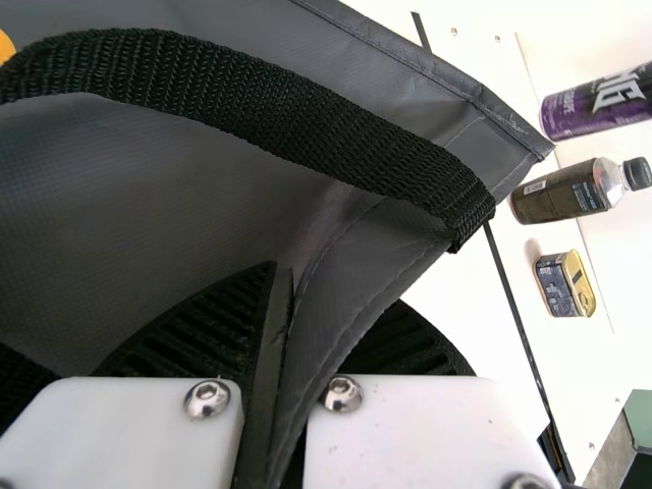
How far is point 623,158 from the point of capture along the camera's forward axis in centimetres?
65.1

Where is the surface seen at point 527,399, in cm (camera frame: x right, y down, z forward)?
(26.2, 21.1, 51.3)

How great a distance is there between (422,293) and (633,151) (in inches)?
19.26

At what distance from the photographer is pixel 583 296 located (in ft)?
1.863

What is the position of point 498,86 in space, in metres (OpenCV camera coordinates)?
(0.283, -0.249, 0.646)

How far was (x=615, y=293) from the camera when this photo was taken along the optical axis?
0.703 metres

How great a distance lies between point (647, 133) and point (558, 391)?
427 millimetres

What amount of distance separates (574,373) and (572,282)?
15.1 centimetres

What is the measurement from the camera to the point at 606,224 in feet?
2.258

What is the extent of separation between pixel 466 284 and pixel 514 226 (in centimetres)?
16.2

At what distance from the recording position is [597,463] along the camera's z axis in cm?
60.0

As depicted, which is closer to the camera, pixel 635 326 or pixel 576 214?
pixel 576 214

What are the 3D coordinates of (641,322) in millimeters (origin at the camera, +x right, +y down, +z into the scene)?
(551, 147, 687)

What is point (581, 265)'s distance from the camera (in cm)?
58.7

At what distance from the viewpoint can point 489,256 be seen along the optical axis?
52.6 centimetres

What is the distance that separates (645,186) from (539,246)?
17.1 centimetres

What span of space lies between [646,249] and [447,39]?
47.7 cm

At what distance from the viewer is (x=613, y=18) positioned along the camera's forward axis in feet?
2.055

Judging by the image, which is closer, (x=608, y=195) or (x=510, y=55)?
(x=608, y=195)

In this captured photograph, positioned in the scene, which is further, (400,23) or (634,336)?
(634,336)

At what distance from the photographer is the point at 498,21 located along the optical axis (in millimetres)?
687
